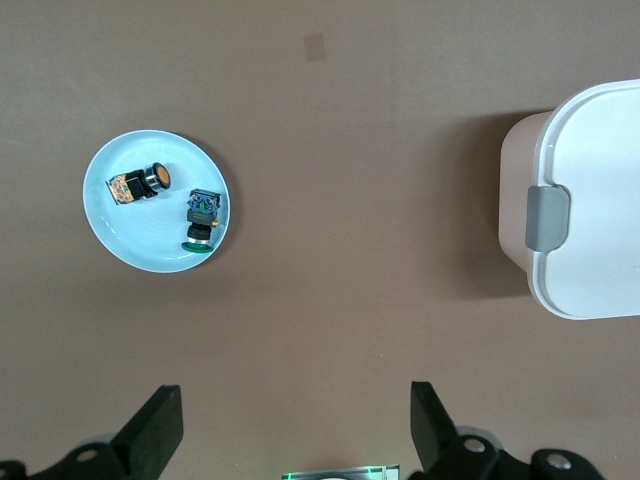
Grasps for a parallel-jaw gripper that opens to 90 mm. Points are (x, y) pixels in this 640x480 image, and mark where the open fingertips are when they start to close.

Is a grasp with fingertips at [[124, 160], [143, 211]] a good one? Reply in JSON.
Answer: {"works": true}

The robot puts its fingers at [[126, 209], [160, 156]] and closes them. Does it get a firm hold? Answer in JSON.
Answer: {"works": true}

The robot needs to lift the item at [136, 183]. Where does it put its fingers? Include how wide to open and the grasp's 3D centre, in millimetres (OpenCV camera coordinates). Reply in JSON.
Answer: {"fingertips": [[134, 162], [153, 205]], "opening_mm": 58, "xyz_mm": [-230, -78, 495]}

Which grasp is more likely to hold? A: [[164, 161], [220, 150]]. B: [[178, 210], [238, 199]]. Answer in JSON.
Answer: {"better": "B", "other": "off_balance"}

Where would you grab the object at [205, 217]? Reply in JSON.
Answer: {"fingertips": [[178, 202], [232, 191]]}

